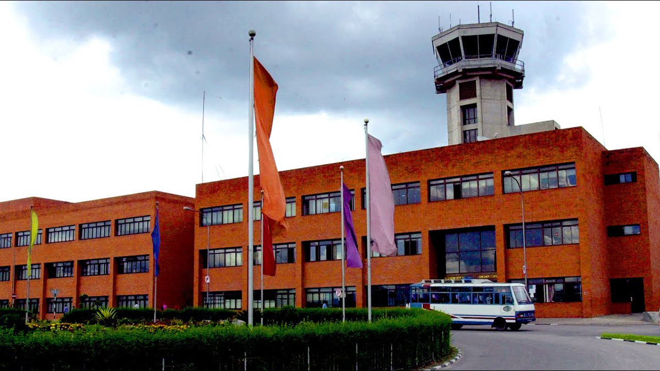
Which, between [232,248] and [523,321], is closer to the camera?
[523,321]

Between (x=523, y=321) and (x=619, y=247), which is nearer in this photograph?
(x=523, y=321)

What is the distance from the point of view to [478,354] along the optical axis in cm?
2350

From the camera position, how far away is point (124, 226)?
234 ft

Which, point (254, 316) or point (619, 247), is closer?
point (254, 316)

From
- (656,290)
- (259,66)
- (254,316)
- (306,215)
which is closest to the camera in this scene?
(259,66)

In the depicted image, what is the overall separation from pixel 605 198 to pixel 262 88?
39.1 m

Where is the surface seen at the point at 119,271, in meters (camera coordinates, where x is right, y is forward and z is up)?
(-21.73, 71.31, -8.90)

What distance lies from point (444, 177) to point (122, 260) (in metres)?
36.1

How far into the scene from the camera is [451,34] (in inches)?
2864

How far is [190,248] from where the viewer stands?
238ft

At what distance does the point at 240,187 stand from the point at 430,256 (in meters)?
20.4

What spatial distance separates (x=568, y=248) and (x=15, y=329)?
116 ft

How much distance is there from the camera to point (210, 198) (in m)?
67.3

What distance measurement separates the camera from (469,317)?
1590 inches

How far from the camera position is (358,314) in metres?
38.0

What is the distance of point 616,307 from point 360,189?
2153 cm

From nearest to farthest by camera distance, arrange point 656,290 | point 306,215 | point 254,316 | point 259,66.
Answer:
1. point 259,66
2. point 254,316
3. point 656,290
4. point 306,215

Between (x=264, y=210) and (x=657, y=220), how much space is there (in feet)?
146

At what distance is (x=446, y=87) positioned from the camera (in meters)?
76.8

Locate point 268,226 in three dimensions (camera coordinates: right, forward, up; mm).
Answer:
(-1944, 21938, -1290)

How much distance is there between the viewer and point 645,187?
167ft

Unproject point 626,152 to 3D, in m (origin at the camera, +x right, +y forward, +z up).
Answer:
(22.40, 52.34, 2.50)
